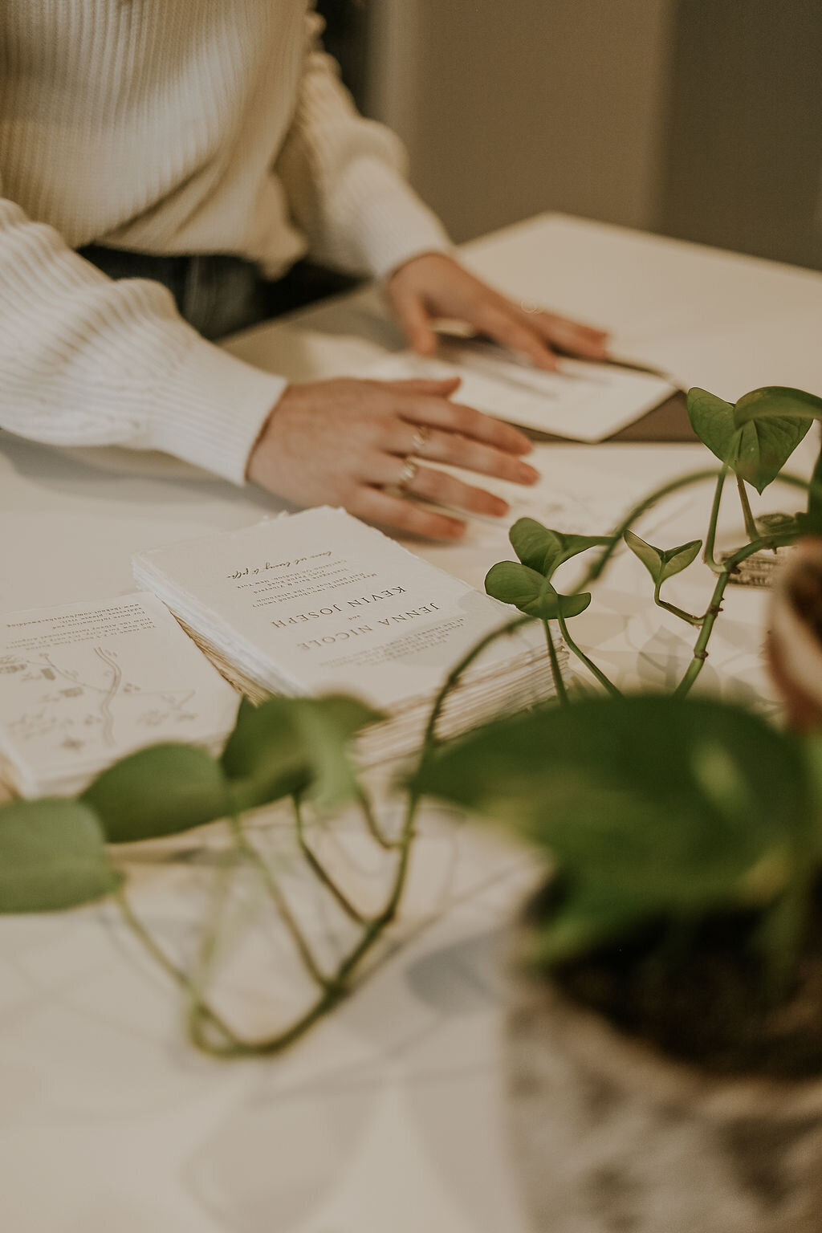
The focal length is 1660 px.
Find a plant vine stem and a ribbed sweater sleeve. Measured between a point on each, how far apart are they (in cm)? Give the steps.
Plant vine stem: pixel (388, 909), depth ≈ 69.9 cm
Ribbed sweater sleeve: pixel (350, 177), depth ≈ 136.9 cm
Difference across the image ≈ 48.7 cm
Depth difference = 136.9 − 69.9 = 67.0 cm
Total distance = √(difference across the image² + depth difference²) = √(48.7² + 67.0²) = 82.8 cm
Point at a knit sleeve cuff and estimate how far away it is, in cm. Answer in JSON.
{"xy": [213, 409], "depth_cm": 101.3}
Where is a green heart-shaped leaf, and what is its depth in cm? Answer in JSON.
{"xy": [642, 803], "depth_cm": 55.3}
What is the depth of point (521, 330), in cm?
124.6
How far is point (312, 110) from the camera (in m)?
1.359
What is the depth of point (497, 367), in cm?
125.5
